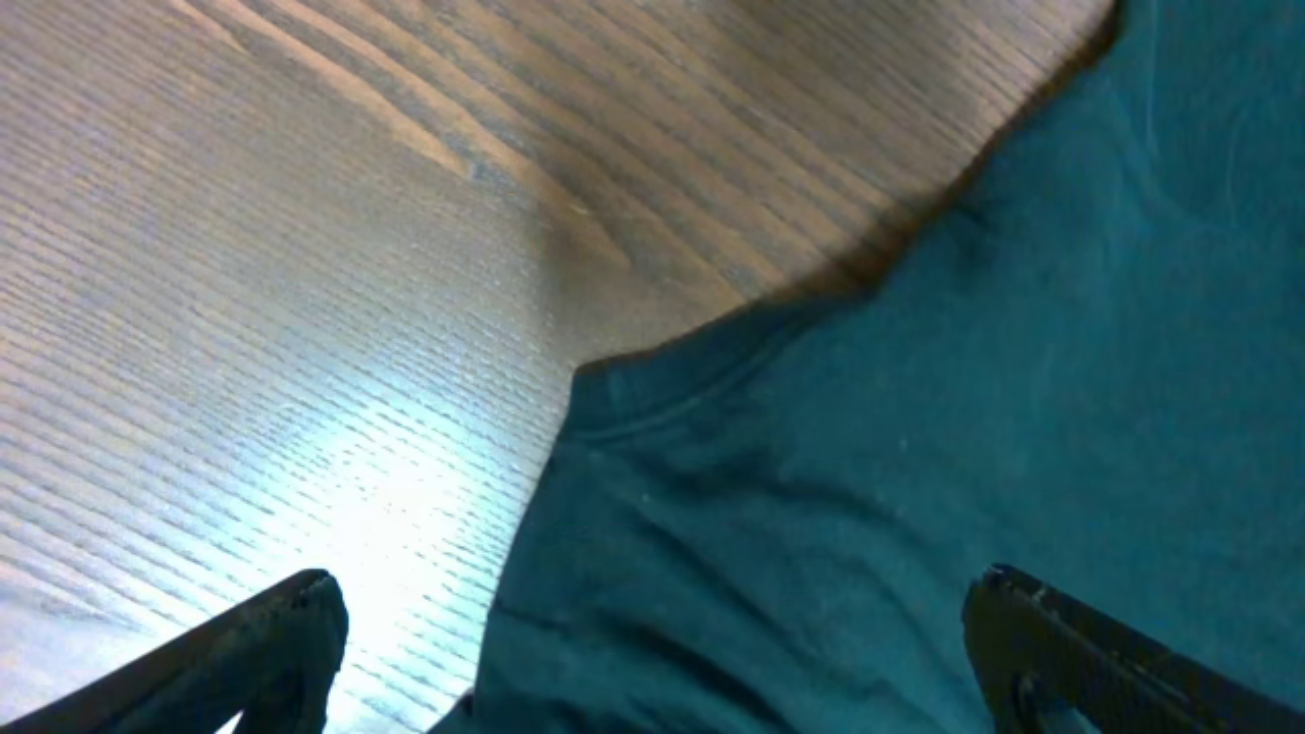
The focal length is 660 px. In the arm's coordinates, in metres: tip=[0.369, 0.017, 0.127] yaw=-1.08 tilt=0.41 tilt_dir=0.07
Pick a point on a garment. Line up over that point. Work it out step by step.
Garment: pixel (1030, 410)
Where the gripper would land: (586, 431)
Gap right in the image ≈ 0.170 m
Gap up in the image ≈ 0.004 m
Image right, in the arm's axes = (cos(yaw), sin(yaw)) = (cos(-1.08), sin(-1.08)) = (0.471, -0.882)
Image up, in the arm's axes = (-sin(yaw), cos(yaw)) = (0.882, 0.471)
Move = gap right × image right + gap up × image up = 0.170 × (0.471, -0.882) + 0.004 × (0.882, 0.471) = (0.084, -0.148) m
Target = tip + move = (0.369, 0.017) + (0.084, -0.148) = (0.453, -0.131) m
Length of the move = √(0.084² + (-0.148)²) = 0.170 m
Lined up already (within 0.02 m)? 0.170 ≥ 0.02, so no
